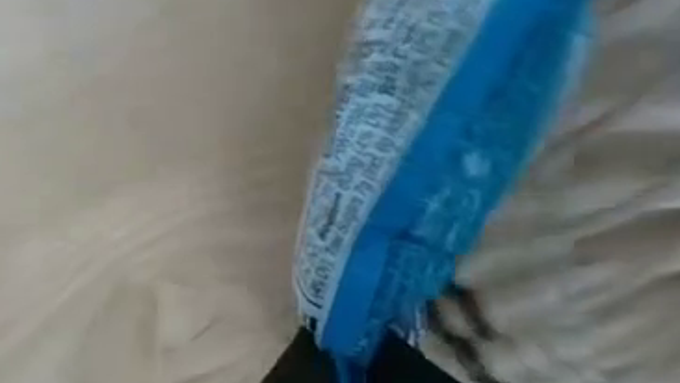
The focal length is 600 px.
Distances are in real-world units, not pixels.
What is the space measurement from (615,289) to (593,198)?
0.023 m

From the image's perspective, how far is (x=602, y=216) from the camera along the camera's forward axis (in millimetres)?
119

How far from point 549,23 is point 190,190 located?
0.233 feet

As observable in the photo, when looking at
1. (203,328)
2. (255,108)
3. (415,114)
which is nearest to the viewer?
(415,114)

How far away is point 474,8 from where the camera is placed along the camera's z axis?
0.298 ft

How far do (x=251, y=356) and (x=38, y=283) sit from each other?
52mm

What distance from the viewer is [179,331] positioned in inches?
5.32

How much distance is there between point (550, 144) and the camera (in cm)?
11.3

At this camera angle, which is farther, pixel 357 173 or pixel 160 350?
pixel 160 350

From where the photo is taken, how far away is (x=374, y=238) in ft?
0.304

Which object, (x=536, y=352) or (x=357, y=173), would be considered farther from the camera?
(x=536, y=352)

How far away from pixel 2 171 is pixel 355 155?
7.6cm

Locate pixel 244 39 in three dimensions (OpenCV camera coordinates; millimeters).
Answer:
(-17, -27, 109)

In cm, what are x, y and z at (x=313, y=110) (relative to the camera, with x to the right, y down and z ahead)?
(-0.5, -1.5, 11.4)

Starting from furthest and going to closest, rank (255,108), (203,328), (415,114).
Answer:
(203,328) → (255,108) → (415,114)

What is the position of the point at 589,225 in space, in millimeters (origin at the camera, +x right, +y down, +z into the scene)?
(48, 7, 121)

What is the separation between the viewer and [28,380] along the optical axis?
5.54 inches

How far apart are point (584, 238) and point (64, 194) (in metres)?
0.105

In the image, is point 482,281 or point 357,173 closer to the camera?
point 357,173

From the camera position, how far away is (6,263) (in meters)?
0.127

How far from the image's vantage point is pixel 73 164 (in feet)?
0.386

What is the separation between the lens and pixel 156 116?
0.114 m
